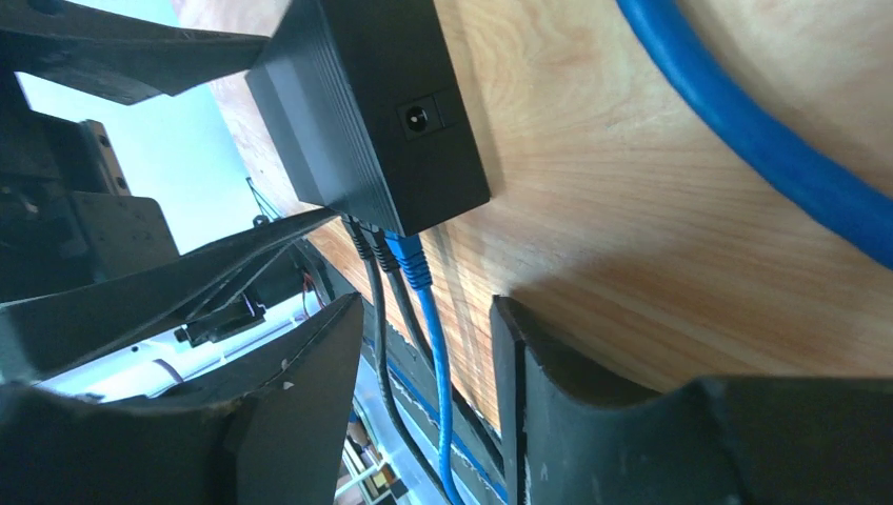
Q: Suppose a person claims the blue plug located at (409, 258) is closer to the lens than the switch located at (370, 117). Is that person right or wrong?
A: wrong
Q: If you slide a sheet of paper up over the printed photo from its bottom edge, which of the blue plug located at (409, 258) or the switch located at (370, 117) gets hidden first?
A: the blue plug
Q: Would the blue plug located at (409, 258) need a longer hook than the switch located at (370, 117) to pull it in to the camera?
A: yes
